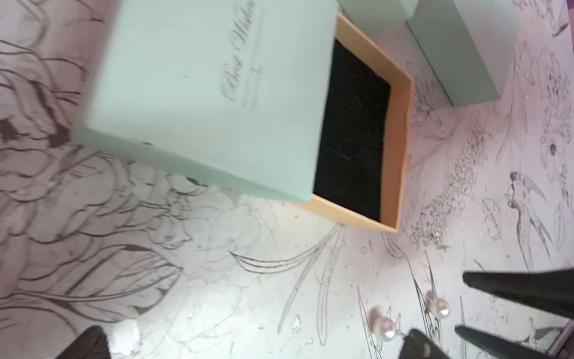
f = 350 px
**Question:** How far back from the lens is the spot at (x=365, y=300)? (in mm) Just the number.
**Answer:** 229

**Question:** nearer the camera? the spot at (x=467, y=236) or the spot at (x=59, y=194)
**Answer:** spot at (x=59, y=194)

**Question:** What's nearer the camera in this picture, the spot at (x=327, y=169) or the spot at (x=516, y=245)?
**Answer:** spot at (x=327, y=169)

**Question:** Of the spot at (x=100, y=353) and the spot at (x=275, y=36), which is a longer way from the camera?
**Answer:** spot at (x=275, y=36)

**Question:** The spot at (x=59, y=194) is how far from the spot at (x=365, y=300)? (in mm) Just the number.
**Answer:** 181

